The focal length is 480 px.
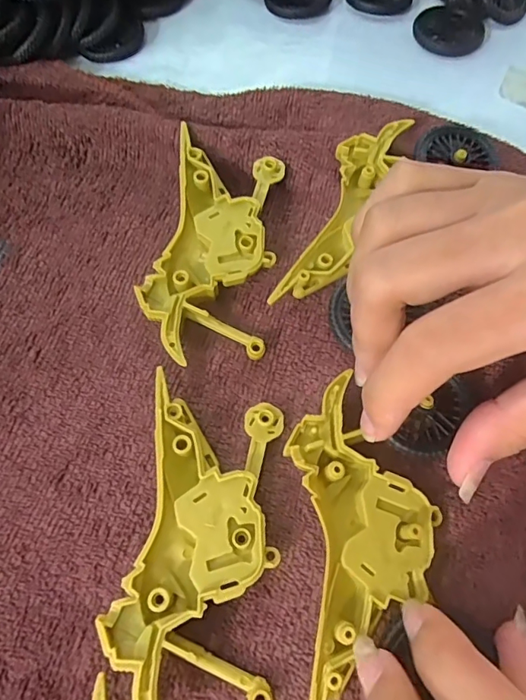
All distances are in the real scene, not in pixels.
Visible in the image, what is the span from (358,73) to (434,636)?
0.859ft

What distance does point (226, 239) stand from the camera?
201mm

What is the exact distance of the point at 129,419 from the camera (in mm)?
182

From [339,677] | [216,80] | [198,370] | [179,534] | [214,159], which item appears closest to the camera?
[339,677]

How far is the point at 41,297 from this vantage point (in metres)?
0.203

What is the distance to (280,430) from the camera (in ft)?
0.583

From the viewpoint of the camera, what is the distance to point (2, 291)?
8.00 inches

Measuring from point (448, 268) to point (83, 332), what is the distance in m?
0.138

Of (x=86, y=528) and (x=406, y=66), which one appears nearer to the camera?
(x=86, y=528)

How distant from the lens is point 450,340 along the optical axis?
128 millimetres

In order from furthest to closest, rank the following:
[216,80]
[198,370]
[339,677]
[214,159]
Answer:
[216,80] > [214,159] > [198,370] > [339,677]

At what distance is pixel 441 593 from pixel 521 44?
0.936ft

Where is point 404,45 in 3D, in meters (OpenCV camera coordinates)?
(0.079, -0.170, 0.269)

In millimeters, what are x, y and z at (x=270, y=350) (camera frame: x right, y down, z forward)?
(3, 0, 194)

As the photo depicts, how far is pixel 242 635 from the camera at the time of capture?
15.3 centimetres

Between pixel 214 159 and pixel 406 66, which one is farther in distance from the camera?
pixel 406 66

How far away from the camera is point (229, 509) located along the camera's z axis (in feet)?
0.528

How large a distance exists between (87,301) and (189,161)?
7.5 cm

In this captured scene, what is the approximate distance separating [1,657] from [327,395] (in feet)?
0.437

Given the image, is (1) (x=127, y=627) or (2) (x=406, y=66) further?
(2) (x=406, y=66)

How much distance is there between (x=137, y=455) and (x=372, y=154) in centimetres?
16.3

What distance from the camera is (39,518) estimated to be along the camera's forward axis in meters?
0.167

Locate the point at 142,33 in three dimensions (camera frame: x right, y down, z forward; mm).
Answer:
(-68, -178, 272)
